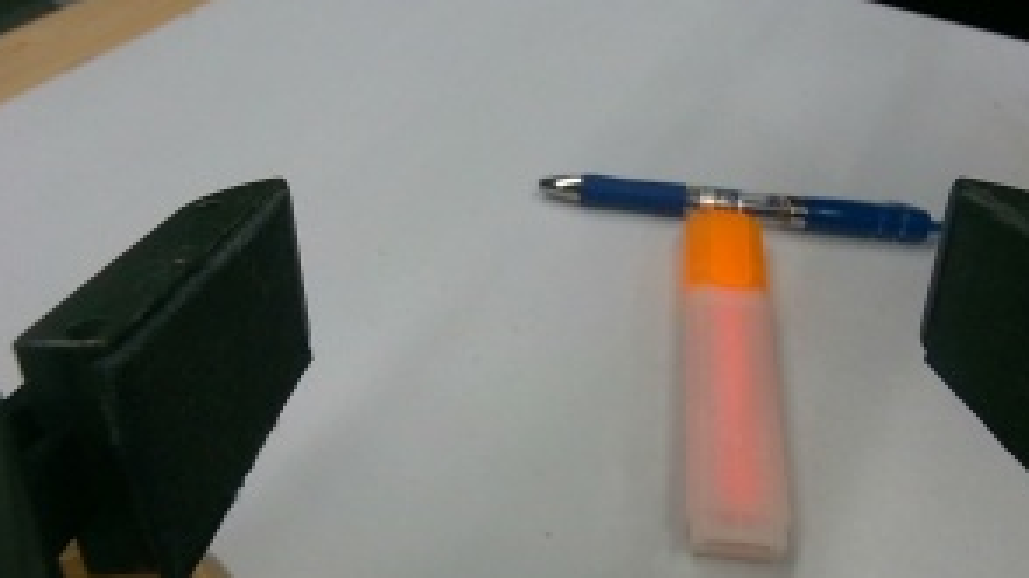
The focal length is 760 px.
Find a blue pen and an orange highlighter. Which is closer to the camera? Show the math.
Blue pen: pixel (887, 222), depth ≈ 26.7 cm
Orange highlighter: pixel (736, 492), depth ≈ 19.9 cm
Comparison: 19.9 < 26.7
Closer: orange highlighter
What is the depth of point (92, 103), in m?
0.33
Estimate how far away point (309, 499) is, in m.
0.20
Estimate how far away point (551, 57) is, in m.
0.36
